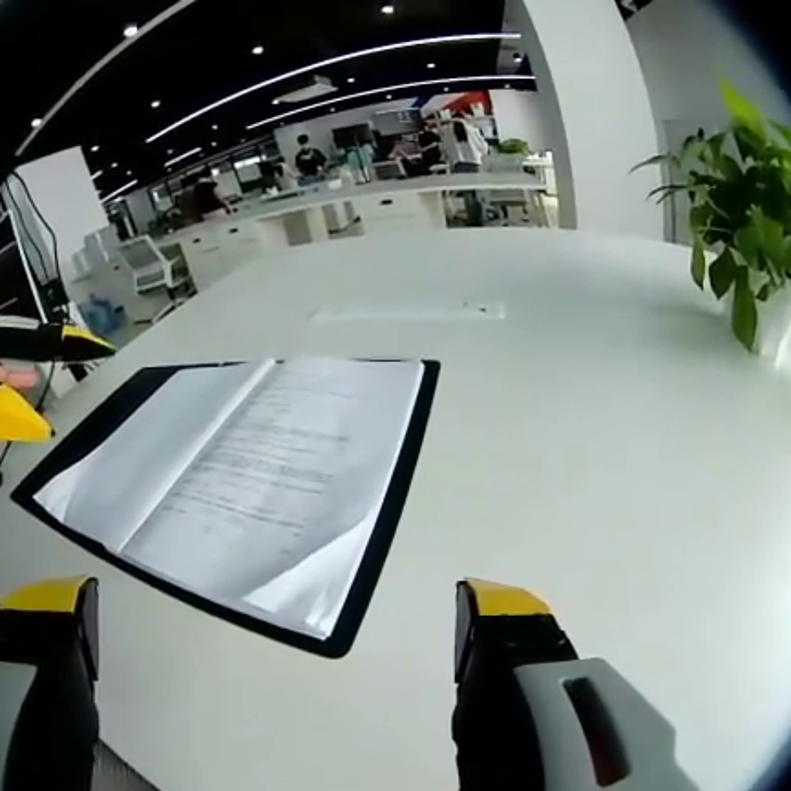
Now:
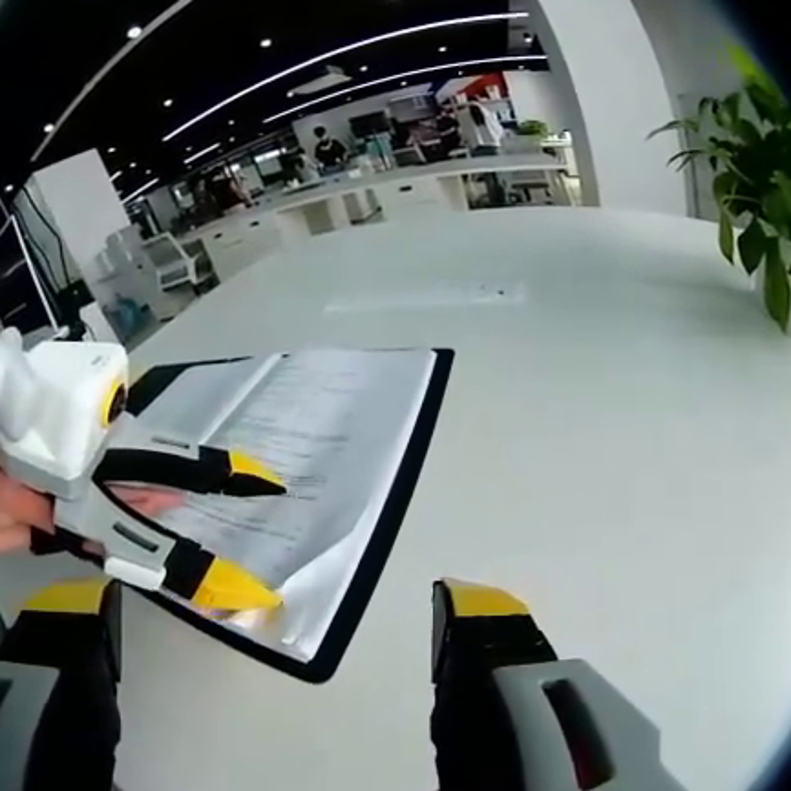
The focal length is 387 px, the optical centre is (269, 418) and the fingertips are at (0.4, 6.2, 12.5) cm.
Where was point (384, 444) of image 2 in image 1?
[382, 445]
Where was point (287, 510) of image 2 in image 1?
[293, 501]
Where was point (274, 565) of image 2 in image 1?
[283, 550]
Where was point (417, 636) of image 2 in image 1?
[435, 626]
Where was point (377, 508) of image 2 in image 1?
[378, 501]
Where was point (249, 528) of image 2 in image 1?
[256, 517]
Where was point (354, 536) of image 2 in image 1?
[361, 526]
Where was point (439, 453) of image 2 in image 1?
[431, 457]
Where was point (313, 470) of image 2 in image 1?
[316, 465]
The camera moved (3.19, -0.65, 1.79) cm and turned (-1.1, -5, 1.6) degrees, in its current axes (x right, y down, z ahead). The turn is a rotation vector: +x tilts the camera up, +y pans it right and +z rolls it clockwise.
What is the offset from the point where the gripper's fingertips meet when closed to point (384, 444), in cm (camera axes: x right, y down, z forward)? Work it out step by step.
Match in image 1: (382, 445)
Lens distortion: small
Corrected for the turn = (382, 445) rotated by (1.1, 5, -1.6) degrees = (420, 435)
Parallax in x = 420 - 384 = 36 px
Pixels from centre = 420 - 269 = 151 px
Depth = (focal length * move right - pixels from centre * move ahead) / parallax = (387 * 3.19 - 151 * 1.79) / 36 = (1234.53 - 270.29) / 36 = 964.24 / 36 = 26.8 cm
Right of the camera: about 8.2 cm
Down from the camera: about 1.8 cm
From the fingertips = (right, down, depth) - fingertips = (8.2, 1.8, 26.8) - (0.4, 6.2, 12.5) = (7.8, -4.4, 14.3) cm
Between the fingers? no
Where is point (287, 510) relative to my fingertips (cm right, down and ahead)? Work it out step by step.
Match in image 1: (293, 501)
Lens distortion: small
Corrected for the turn = (293, 501) rotated by (1.1, 5, -1.6) degrees = (329, 493)
Parallax in x = 329 - 287 = 42 px
Pixels from centre = 329 - 269 = 60 px
Depth = (focal length * move right - pixels from centre * move ahead) / parallax = (387 * 3.19 - 60 * 1.79) / 42 = (1234.53 - 107.4) / 42 = 1127.13 / 42 = 26.8 cm
Right of the camera: about 1.3 cm
Down from the camera: about 6.5 cm
From the fingertips = (right, down, depth) - fingertips = (1.3, 6.5, 26.8) - (0.4, 6.2, 12.5) = (0.9, 0.3, 14.3) cm
Between the fingers? no
